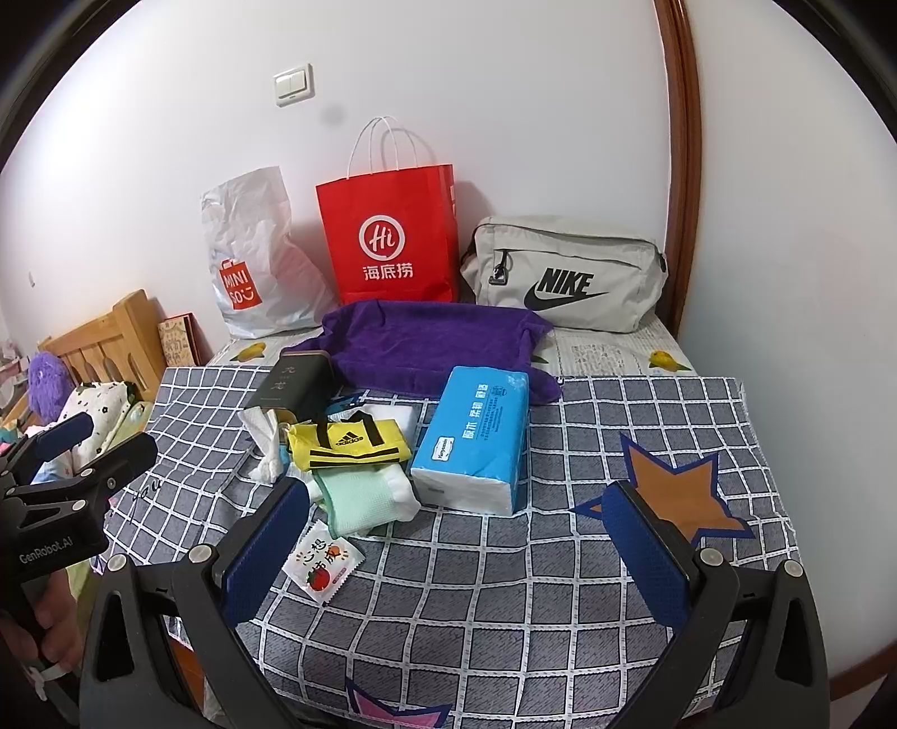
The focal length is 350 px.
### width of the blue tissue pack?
Around 9.0 centimetres.

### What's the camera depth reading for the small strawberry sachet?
Around 26.2 centimetres.

